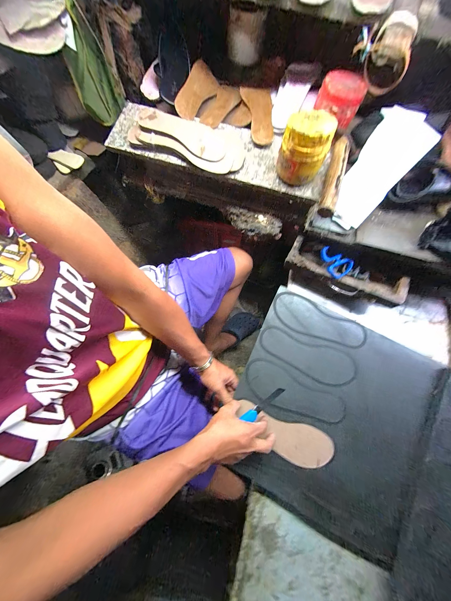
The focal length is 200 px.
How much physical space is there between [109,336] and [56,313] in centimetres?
11.3

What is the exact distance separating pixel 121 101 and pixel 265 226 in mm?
537

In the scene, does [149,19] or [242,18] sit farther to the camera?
[242,18]

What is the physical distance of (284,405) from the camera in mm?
476

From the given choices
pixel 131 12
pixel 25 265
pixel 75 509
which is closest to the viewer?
pixel 25 265

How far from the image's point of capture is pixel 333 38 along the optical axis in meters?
0.416

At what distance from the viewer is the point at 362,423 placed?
0.472m

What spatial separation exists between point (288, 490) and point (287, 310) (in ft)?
1.333

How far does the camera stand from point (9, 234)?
165 millimetres

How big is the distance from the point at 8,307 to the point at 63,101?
819 millimetres

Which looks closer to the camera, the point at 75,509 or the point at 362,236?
the point at 75,509

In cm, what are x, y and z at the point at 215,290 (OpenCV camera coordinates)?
(-2.9, -2.9, 59.0)

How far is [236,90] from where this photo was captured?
21.07 inches

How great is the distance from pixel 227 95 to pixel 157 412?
2.799 ft

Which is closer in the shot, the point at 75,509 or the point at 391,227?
the point at 75,509

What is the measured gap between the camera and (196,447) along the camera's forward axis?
1.133 feet

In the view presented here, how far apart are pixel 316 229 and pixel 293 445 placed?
0.506 m

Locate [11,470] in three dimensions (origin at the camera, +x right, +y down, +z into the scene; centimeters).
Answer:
(-21.6, 17.1, 19.7)

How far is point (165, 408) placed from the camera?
472mm

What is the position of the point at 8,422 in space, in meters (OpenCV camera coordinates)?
(-0.205, 0.115, 0.185)

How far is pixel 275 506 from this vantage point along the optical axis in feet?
1.473

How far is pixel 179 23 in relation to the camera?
43.9 centimetres

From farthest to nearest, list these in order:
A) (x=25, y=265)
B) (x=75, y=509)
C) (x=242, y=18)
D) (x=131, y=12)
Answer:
(x=242, y=18), (x=131, y=12), (x=75, y=509), (x=25, y=265)
